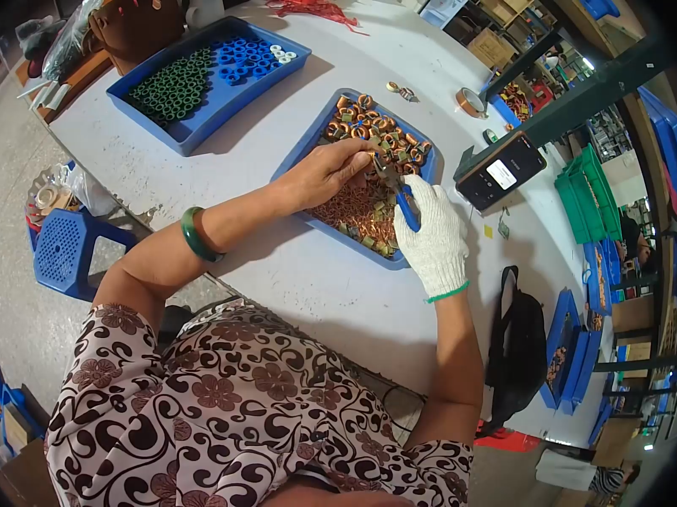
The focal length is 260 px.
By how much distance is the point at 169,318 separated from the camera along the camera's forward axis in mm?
494

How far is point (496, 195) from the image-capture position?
398mm

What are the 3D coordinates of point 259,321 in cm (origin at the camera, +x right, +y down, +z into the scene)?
(-12.5, 10.8, 38.9)

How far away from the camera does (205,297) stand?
94.4cm

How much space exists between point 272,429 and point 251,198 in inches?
9.00

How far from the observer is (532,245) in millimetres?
559

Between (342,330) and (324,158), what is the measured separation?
0.22 m

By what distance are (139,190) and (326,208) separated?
271 mm

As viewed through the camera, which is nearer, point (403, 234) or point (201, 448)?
point (201, 448)

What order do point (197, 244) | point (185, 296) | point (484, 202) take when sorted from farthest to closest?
point (185, 296)
point (484, 202)
point (197, 244)

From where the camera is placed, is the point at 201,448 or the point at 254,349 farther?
the point at 254,349

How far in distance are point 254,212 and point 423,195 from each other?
7.66 inches

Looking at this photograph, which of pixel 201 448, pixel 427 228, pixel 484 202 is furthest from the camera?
pixel 484 202

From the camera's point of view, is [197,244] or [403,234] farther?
[403,234]

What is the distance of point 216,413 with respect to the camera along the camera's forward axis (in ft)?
0.51

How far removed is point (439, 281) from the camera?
0.29m

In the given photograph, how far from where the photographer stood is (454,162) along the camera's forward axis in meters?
0.60

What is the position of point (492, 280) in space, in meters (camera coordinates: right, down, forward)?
(0.317, 0.054, 0.465)

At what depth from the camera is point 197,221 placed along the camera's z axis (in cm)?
24.8

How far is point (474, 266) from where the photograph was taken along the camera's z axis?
45.6 centimetres

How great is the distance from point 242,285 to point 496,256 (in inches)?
19.36

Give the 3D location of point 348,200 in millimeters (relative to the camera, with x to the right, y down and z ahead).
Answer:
(14, -76, 369)

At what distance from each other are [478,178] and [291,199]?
324 mm
